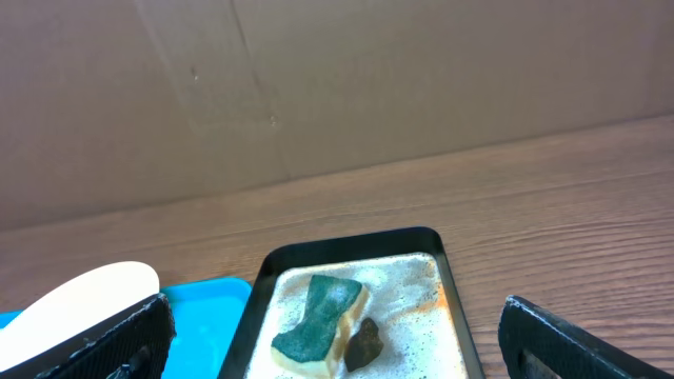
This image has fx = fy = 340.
Question: how far ahead of the gripper tips is the black tray seen at column 401, row 241 along its axis
Report lengths in cm.
Answer: about 24 cm

Question: What lateral correction lines the TCP up with the black tray seen at column 401, row 241, in cm?
Answer: right: 7 cm

Question: In the image from the wrist camera, what shift lines the gripper up on the green-topped sponge seen at column 308, row 347, in cm?
Answer: left: 2 cm; down: 15 cm

Question: How far is the teal tray seen at column 206, row 301 from where the fingertips are, in cm?
Answer: about 34 cm

